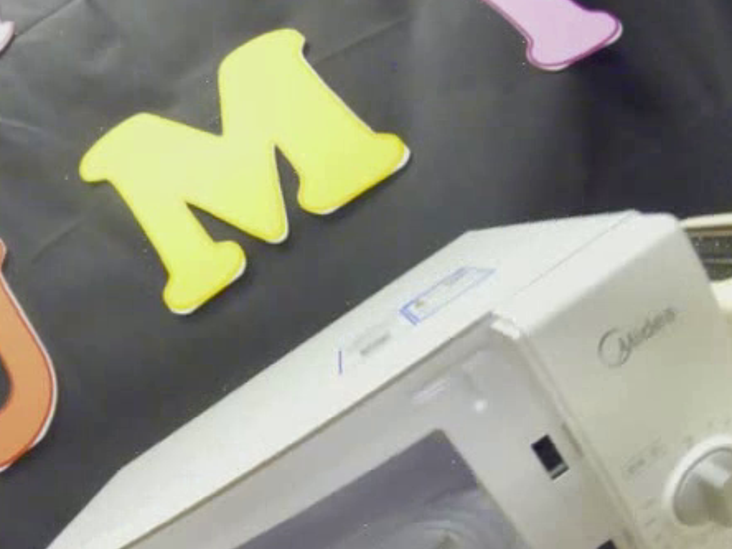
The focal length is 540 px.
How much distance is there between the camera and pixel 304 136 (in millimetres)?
619

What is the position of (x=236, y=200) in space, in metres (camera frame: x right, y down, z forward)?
(-0.153, -0.104, 0.612)

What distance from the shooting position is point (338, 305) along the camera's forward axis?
0.60 m

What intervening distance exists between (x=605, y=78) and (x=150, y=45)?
614 millimetres

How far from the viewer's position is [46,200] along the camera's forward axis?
1.977 ft

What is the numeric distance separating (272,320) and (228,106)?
31.4 cm

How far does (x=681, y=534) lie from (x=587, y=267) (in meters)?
0.14

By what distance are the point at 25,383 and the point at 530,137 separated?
28.73 inches

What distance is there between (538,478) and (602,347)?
0.07 m

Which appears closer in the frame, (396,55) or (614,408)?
(614,408)

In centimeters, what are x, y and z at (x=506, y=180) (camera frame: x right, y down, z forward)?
(16.9, -13.3, 61.3)

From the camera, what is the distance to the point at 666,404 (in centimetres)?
17.4

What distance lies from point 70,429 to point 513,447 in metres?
0.59

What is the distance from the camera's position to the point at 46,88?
24.59 inches

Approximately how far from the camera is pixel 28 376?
56.6 cm

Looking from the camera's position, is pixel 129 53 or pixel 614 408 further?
pixel 129 53

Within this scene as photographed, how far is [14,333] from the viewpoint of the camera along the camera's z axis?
572mm

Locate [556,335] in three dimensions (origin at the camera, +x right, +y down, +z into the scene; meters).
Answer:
(0.066, 0.022, 0.173)

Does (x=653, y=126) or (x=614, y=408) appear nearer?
(x=614, y=408)

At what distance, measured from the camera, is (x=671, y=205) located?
0.62 meters

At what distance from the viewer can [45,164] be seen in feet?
2.00
